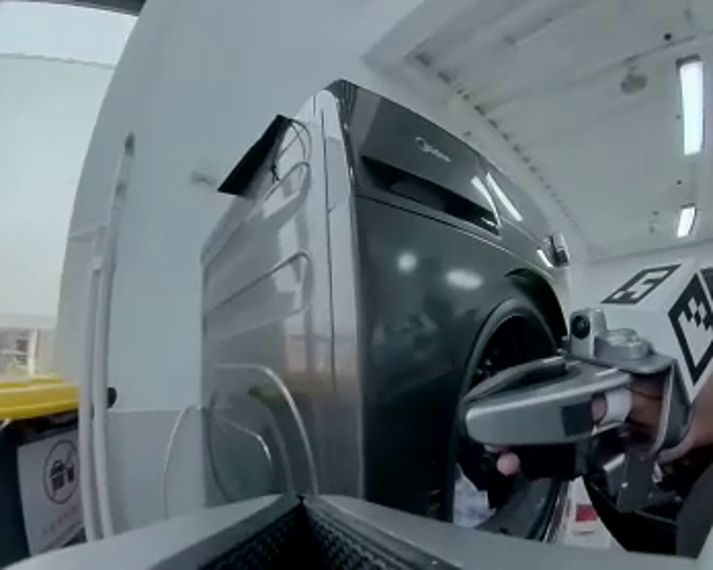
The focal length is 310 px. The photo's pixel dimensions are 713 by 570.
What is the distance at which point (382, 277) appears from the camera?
0.733 ft

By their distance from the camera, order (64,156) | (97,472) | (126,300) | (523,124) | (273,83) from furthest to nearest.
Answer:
(523,124) → (273,83) → (64,156) → (126,300) → (97,472)

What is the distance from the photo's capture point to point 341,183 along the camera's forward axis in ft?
0.776

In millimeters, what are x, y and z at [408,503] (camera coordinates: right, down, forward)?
(45, 161, 200)

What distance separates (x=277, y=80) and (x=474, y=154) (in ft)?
3.951

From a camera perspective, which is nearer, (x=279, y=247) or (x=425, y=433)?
(x=425, y=433)

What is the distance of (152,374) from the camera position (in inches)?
26.20

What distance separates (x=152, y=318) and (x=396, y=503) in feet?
2.516

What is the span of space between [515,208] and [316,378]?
13.89 inches

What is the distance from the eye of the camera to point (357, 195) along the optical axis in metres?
0.228

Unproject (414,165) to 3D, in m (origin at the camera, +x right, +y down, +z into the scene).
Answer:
(0.053, -0.107, 0.279)

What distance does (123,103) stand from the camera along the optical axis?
777 millimetres

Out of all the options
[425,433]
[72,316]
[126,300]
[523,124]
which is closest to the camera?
[425,433]

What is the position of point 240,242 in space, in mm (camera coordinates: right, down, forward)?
(-154, -60, 406)

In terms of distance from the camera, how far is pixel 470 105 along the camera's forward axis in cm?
248.4

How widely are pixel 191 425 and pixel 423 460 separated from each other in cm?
51.4

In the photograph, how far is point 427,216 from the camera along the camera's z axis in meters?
0.266

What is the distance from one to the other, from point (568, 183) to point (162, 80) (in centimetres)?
408.9

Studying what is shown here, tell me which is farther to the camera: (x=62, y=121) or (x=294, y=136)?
(x=62, y=121)

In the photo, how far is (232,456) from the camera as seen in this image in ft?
1.210

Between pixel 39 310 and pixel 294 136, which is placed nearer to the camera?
pixel 294 136

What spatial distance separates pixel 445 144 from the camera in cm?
32.8

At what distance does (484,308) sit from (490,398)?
0.151 m
